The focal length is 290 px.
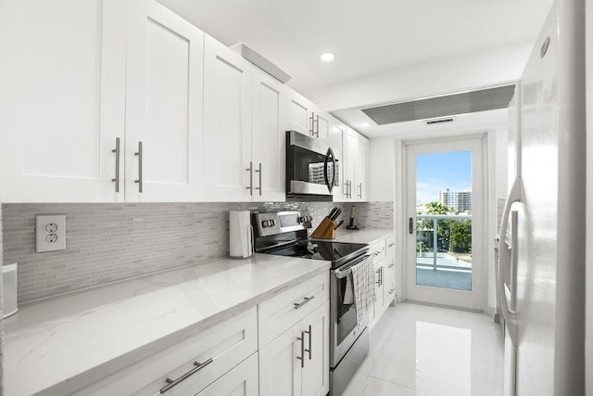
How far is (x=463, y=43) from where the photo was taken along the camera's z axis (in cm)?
201

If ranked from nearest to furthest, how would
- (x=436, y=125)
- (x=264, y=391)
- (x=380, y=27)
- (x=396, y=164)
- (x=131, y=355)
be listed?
(x=131, y=355), (x=264, y=391), (x=380, y=27), (x=436, y=125), (x=396, y=164)

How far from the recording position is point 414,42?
1.99 meters

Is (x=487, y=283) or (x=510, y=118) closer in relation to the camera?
(x=510, y=118)

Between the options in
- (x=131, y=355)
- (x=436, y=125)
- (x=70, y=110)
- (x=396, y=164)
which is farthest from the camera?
(x=396, y=164)

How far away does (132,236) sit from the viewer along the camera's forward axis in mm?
1404

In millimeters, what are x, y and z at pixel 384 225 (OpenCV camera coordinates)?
(1138, 361, 3785)

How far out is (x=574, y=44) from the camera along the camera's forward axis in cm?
64

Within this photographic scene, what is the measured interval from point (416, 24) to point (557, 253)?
5.40ft

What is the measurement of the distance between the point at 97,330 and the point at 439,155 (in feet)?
12.5

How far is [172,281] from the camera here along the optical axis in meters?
1.37

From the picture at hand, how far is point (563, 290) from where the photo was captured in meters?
0.64

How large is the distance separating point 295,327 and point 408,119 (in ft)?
7.81

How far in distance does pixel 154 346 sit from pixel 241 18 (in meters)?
1.73

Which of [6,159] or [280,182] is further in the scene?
[280,182]

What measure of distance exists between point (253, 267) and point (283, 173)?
677 millimetres

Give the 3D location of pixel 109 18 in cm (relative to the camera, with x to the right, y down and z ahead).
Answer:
(-64, -62, 101)

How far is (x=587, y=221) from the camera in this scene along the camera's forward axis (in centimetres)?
59

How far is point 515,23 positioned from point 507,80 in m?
0.39

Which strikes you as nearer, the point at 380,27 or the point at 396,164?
the point at 380,27

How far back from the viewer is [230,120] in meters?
1.55

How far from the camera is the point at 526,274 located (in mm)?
898

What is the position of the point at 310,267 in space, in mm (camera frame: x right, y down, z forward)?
(81, 394, 1652)
